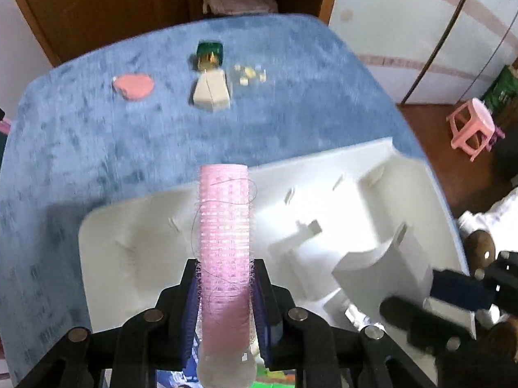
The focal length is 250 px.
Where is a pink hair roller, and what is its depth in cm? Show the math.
Position in the image: (224, 232)
Edges: (200, 279), (250, 278)
Apparent size = √((250 - 200)² + (279 - 278)²) = 50 px
True size ≈ 2.1 cm
Depth = focal length · true size / apparent size = 250 · 2.1 / 50 = 10.5 cm
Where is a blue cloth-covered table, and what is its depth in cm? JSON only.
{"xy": [80, 143], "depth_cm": 30.1}
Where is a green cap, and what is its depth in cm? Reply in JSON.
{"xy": [210, 51], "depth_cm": 31.4}
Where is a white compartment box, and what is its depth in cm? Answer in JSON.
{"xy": [378, 159], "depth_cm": 22.0}
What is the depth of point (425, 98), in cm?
110.8
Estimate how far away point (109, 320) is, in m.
0.166
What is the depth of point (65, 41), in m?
0.951
